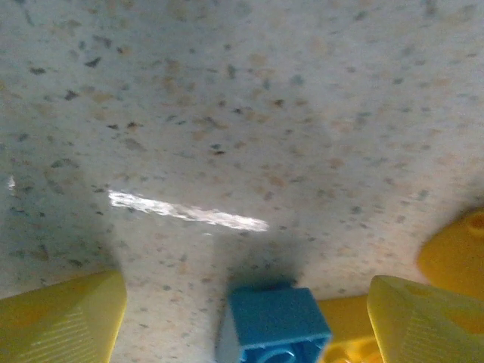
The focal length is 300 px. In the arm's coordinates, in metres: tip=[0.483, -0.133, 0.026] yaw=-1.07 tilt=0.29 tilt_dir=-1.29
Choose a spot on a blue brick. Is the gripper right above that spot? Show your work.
Blue brick: pixel (276, 325)
Where the gripper would land: (237, 264)
Error right in the picture: about 0.009 m
Error up in the picture: about -0.013 m
Picture right, in the arm's axes = (cos(yaw), sin(yaw)) = (cos(-1.07), sin(-1.07)) = (0.480, -0.877)
Picture up, in the arm's axes = (-sin(yaw), cos(yaw)) = (0.877, 0.480)
Move = error right * picture right + error up * picture up = 0.009 * (0.480, -0.877) + (-0.013) * (0.877, 0.480) = (-0.007, -0.014) m
Goal = tip + move = (0.483, -0.133) + (-0.007, -0.014) = (0.476, -0.147) m
Length of the move = sqrt((-0.007)^2 + (-0.014)^2) = 0.016 m
Lined up (within 0.02 m)? 0.016 < 0.02, so yes
